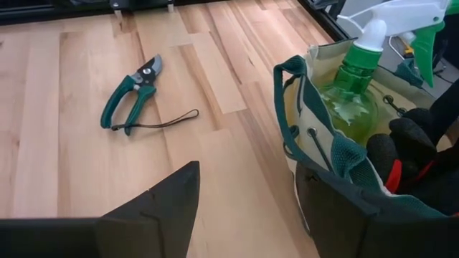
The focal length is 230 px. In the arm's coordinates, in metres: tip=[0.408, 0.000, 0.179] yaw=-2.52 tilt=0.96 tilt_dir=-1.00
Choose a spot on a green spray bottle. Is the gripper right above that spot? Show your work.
Green spray bottle: pixel (358, 85)
Going straight down, the gripper lands at: (225, 239)
Gap right in the image: about 0.124 m
Gap up in the image: about 0.120 m
Image right, in the arm's axes = (cos(yaw), sin(yaw)) = (cos(-2.52), sin(-2.52)) = (-0.813, -0.582)
Image up, in the arm's axes = (-sin(yaw), cos(yaw)) = (0.582, -0.813)
Move = gap right * image right + gap up * image up = 0.124 * (-0.813, -0.582) + 0.120 * (0.582, -0.813) = (-0.031, -0.170) m
Target = tip + move = (0.408, 0.000) + (-0.031, -0.170) = (0.377, -0.170) m
Length of the move = sqrt((-0.031)^2 + (-0.170)^2) = 0.173 m
Lined up (within 0.02 m)? 0.173 >= 0.02, so no
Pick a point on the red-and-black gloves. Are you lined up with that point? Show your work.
Red-and-black gloves: pixel (412, 155)
Going straight down, the gripper lands at: (225, 239)
Gap right in the image: about 0.134 m
Gap up in the image: about 0.037 m
Image right, in the arm's axes = (cos(yaw), sin(yaw)) = (cos(-2.52), sin(-2.52)) = (-0.813, -0.582)
Image up, in the arm's axes = (-sin(yaw), cos(yaw)) = (0.582, -0.813)
Move = gap right * image right + gap up * image up = 0.134 * (-0.813, -0.582) + 0.037 * (0.582, -0.813) = (-0.087, -0.108) m
Target = tip + move = (0.408, 0.000) + (-0.087, -0.108) = (0.321, -0.108) m
Length of the move = sqrt((-0.087)^2 + (-0.108)^2) = 0.139 m
Lined up (within 0.02 m)? 0.139 >= 0.02, so no
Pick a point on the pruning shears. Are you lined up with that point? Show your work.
Pruning shears: pixel (145, 93)
Going straight down, the gripper lands at: (225, 239)
Gap right in the image: about -0.125 m
Gap up in the image: about 0.202 m
Image right, in the arm's axes = (cos(yaw), sin(yaw)) = (cos(-2.52), sin(-2.52)) = (-0.813, -0.582)
Image up, in the arm's axes = (-sin(yaw), cos(yaw)) = (0.582, -0.813)
Move = gap right * image right + gap up * image up = -0.125 * (-0.813, -0.582) + 0.202 * (0.582, -0.813) = (0.219, -0.091) m
Target = tip + move = (0.408, 0.000) + (0.219, -0.091) = (0.627, -0.091) m
Length of the move = sqrt(0.219^2 + (-0.091)^2) = 0.237 m
Lined up (within 0.02 m)? 0.237 >= 0.02, so no
